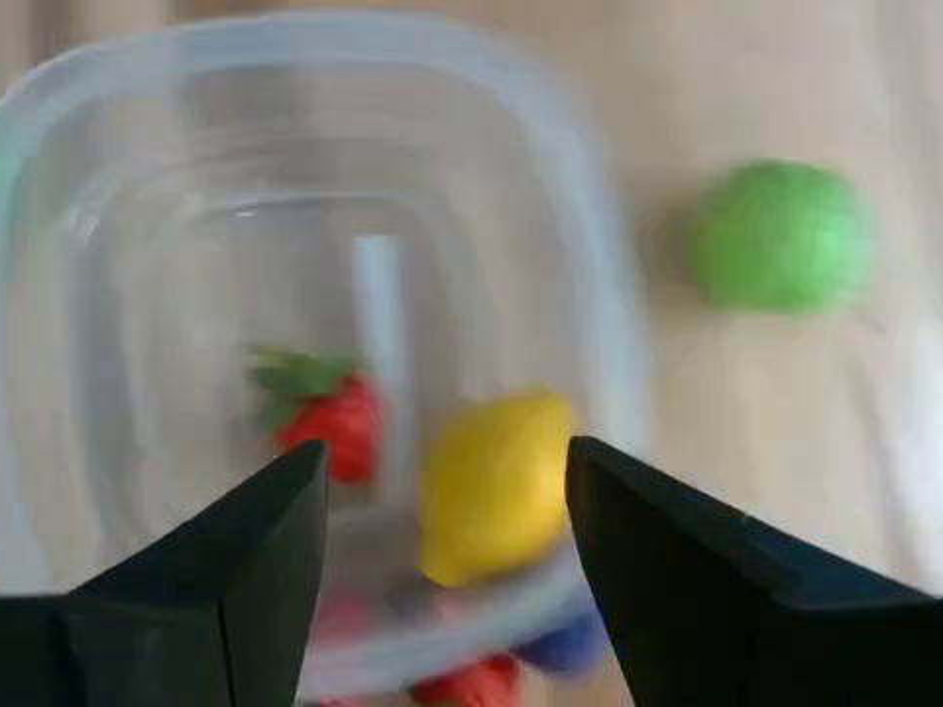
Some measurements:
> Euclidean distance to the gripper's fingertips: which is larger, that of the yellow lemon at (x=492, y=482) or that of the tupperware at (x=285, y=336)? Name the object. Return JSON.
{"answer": "tupperware"}
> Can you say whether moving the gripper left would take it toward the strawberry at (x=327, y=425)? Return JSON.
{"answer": true}
